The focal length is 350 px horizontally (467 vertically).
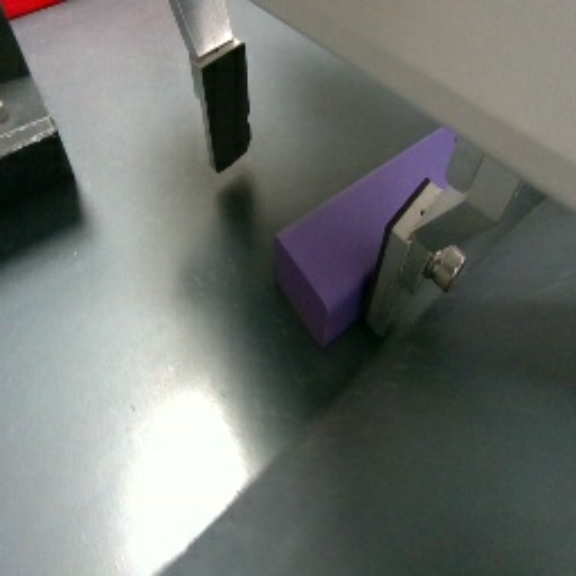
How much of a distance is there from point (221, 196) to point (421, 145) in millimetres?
99

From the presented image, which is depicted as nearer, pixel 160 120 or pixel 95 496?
pixel 95 496

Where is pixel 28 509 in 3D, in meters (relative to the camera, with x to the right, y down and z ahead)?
(-0.077, 0.051, 0.106)

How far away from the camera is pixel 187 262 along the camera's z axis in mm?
151

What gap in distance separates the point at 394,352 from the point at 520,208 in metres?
0.106

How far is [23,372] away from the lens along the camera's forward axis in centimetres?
12.6

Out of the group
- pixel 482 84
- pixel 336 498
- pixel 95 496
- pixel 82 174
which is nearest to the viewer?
pixel 482 84

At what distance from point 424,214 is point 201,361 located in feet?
0.279

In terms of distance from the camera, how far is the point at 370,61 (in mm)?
75

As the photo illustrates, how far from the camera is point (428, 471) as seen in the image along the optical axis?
7.6 cm

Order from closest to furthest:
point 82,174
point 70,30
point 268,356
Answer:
point 268,356 < point 82,174 < point 70,30

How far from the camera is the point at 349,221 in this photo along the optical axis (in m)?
0.147

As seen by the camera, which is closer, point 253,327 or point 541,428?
point 541,428

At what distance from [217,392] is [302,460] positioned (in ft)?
0.132

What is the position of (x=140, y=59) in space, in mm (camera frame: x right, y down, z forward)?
(-92, -112, 227)

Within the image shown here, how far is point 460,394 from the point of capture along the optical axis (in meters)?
0.089

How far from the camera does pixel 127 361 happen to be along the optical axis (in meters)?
0.129

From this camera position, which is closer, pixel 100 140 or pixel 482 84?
pixel 482 84

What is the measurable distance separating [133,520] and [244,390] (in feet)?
0.147

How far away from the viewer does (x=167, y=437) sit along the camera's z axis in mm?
117

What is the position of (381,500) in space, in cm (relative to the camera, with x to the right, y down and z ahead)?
(2.2, 3.5, 7.6)

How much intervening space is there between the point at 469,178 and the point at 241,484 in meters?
0.094

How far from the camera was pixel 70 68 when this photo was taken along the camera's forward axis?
0.722 ft
